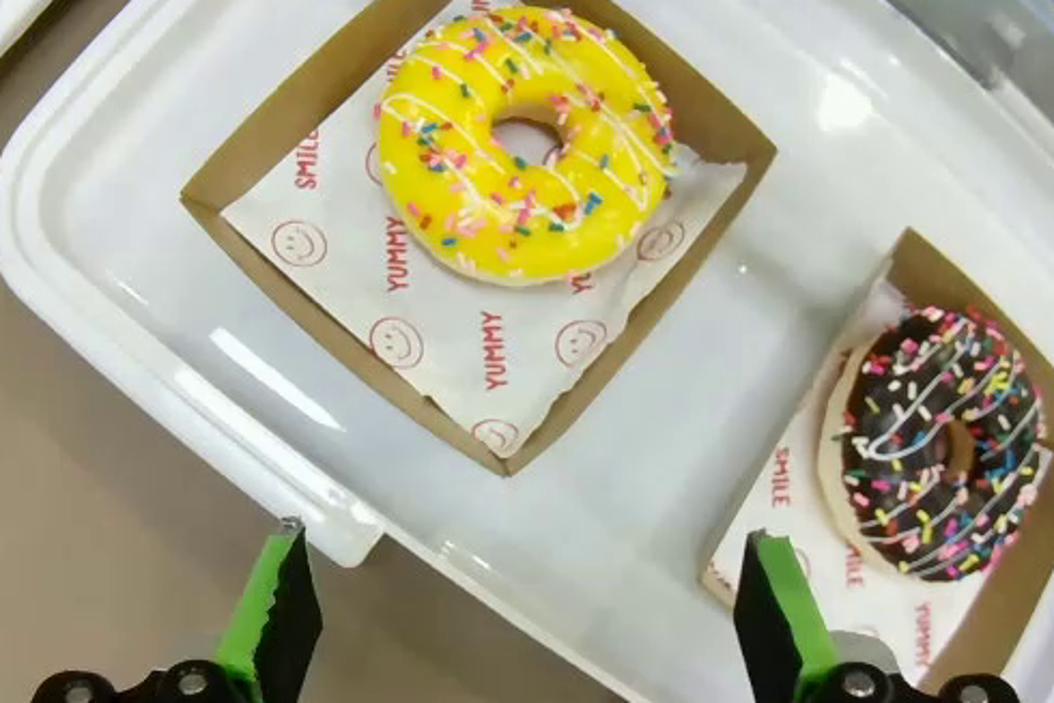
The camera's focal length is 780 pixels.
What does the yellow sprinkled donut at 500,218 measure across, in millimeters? 91 mm
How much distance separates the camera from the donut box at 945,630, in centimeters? 25 cm
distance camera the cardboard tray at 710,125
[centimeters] 25 cm
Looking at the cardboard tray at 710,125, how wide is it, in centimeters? 14 cm
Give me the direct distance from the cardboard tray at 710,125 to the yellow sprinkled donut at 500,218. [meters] 0.08 m
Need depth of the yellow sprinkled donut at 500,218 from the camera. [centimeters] 22 cm
